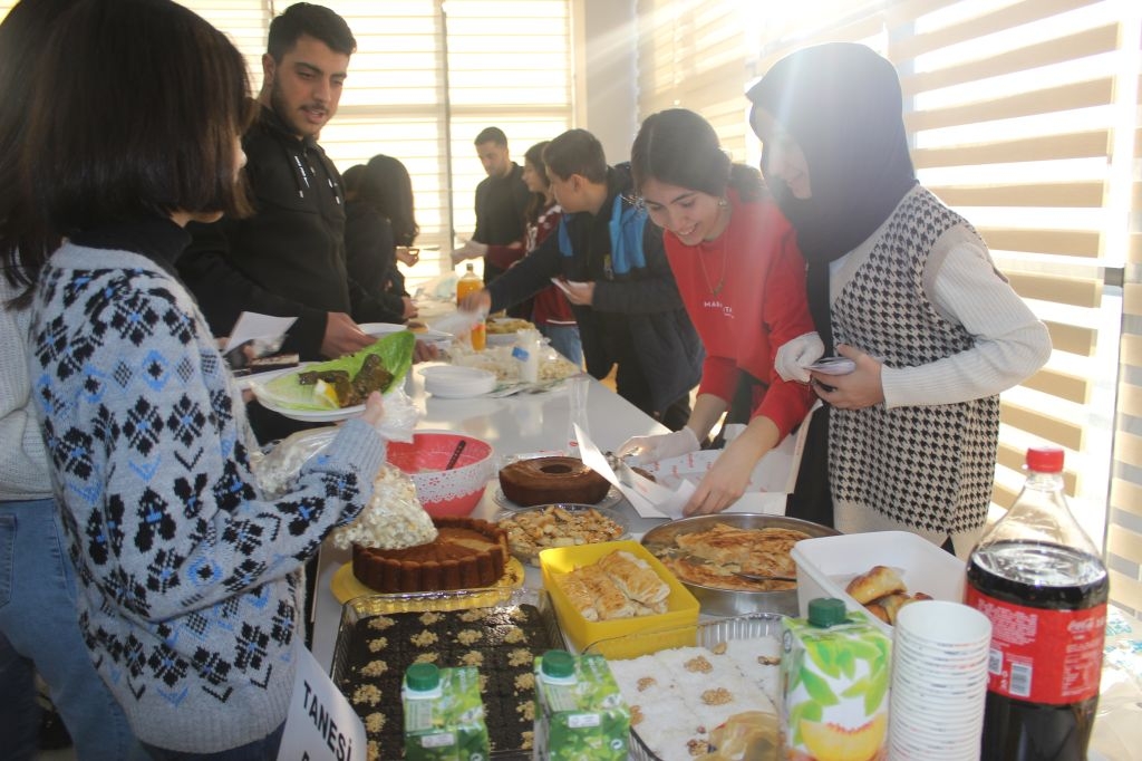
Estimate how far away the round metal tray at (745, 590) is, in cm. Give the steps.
Opposite edges: (644, 534), (837, 534)
True size ≈ 30.8 cm
Size in pixels = 837 - 644 = 193 px
Focal length ≈ 870 px
Depth = focal length · true size / size in pixels = 870 · 30.8 / 193 = 138.8 cm
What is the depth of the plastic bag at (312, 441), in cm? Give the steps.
Opposite edges: (256, 477), (416, 408)
True size ≈ 26.5 cm
Size in pixels = √((416 - 256)² + (477 - 408)²) = 174 px
Depth = focal length · true size / size in pixels = 870 · 26.5 / 174 = 132.5 cm
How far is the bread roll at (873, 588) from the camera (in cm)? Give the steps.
Opposite edges: (846, 592), (901, 575)
True size ≈ 6.4 cm
Size in pixels = √((901 - 846)² + (592 - 575)²) = 58 px
Depth = focal length · true size / size in pixels = 870 · 6.4 / 58 = 96.0 cm
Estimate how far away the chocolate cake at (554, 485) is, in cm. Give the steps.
Opposite edges: (499, 486), (608, 482)
True size ≈ 20.9 cm
Size in pixels = √((608 - 499)² + (486 - 482)²) = 109 px
Depth = focal length · true size / size in pixels = 870 · 20.9 / 109 = 166.8 cm
